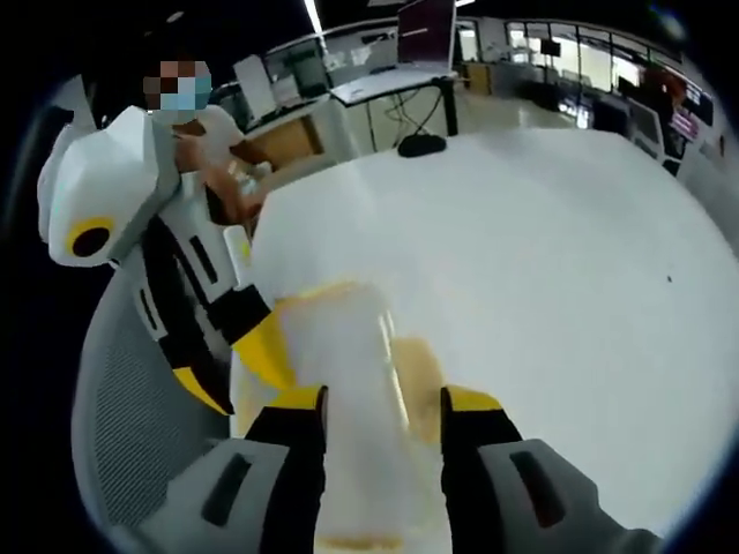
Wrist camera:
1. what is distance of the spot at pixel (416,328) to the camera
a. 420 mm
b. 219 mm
b. 219 mm
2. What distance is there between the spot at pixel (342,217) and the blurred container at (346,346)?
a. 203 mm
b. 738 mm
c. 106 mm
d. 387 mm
a. 203 mm
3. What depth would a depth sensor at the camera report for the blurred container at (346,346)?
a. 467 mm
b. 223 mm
b. 223 mm
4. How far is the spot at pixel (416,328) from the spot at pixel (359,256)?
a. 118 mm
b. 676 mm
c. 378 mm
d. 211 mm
a. 118 mm
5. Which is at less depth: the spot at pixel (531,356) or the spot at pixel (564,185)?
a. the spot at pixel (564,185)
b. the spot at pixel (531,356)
b. the spot at pixel (531,356)
